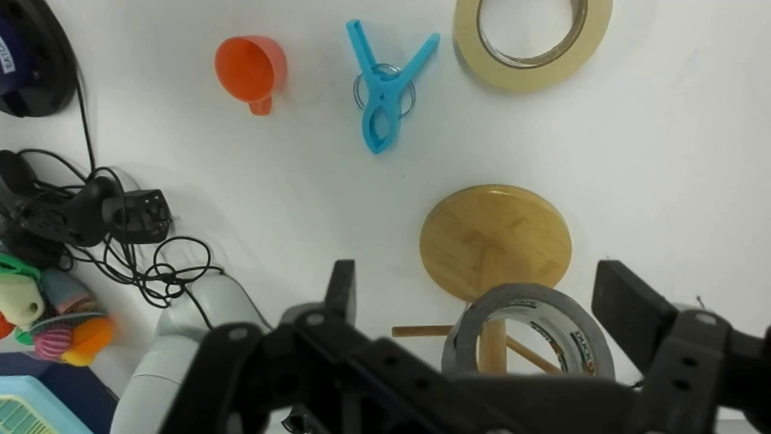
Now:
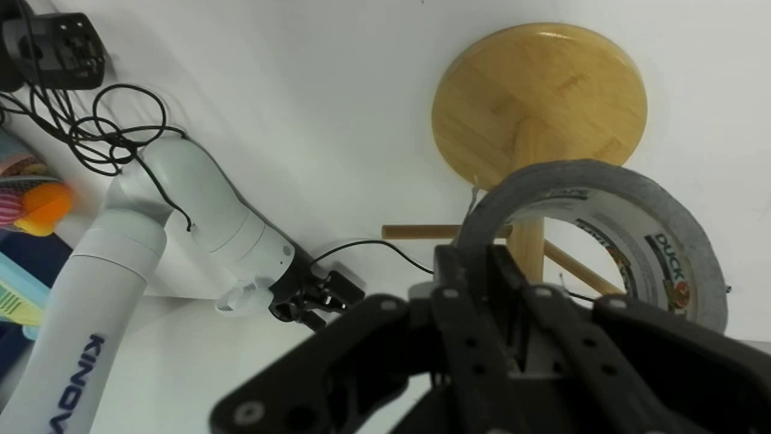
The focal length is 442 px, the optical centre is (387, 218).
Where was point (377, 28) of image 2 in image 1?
[377, 191]
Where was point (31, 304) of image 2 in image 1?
[54, 431]
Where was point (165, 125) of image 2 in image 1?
[209, 265]
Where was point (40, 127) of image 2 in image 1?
[102, 271]
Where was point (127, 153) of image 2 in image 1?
[178, 289]
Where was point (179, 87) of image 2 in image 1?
[225, 235]
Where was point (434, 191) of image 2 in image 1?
[427, 305]
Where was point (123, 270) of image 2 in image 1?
[175, 387]
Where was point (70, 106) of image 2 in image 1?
[134, 255]
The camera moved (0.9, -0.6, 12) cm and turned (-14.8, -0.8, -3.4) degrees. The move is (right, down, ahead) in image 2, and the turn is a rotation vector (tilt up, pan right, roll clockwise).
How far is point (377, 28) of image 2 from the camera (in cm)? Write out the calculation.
In image 1: (377, 191)
Lens distortion: small
Without the rotation = (377, 191) rotated by (14.8, 0.8, 3.4) degrees = (388, 72)
Disparity in y = 72 − 28 = 44 px
Pixels from centre = 72 − 218 = -146 px
Depth = (focal length × move down − pixels from centre × move ahead) ÷ disparity = (442 × (-0.6) − (-146) × 12) ÷ 44 = (-265.2 − (-1752)) ÷ 44 = 1486.8 ÷ 44 = 33.8 cm
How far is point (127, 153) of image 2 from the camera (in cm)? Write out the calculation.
In image 1: (178, 289)
Lens distortion: small
Without the rotation = (178, 289) rotated by (14.8, 0.8, 3.4) degrees = (186, 162)
Disparity in x = 186 − 127 = 59 px
Pixels from centre = 186 − 387 = -201 px
Depth = (focal length × move right − pixels from centre × move ahead) ÷ disparity = (442 × 0.9 − (-201) × 12) ÷ 59 = (397.8 − (-2412)) ÷ 59 = 2809.8 ÷ 59 = 47.6 cm
